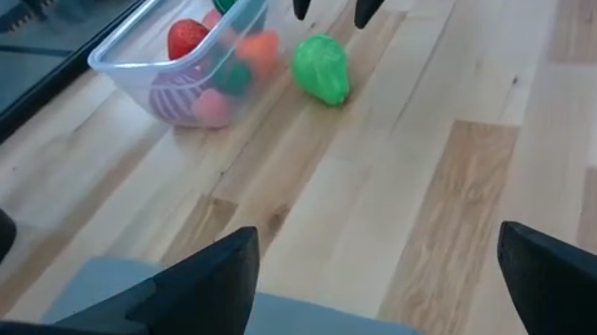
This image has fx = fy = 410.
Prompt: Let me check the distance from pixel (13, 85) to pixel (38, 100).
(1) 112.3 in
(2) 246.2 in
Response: 1

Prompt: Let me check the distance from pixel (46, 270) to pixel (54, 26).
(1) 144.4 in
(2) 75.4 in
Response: 1

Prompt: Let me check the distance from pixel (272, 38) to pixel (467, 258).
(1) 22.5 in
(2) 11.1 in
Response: 2

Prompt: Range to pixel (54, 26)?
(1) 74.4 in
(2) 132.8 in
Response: 2

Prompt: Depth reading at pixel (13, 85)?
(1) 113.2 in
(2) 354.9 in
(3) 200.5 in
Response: 1

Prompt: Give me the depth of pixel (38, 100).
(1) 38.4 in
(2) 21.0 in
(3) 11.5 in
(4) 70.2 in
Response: 2

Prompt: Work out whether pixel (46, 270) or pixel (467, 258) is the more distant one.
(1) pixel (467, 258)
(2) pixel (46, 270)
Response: 2

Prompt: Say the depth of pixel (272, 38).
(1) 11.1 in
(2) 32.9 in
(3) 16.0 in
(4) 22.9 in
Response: 3

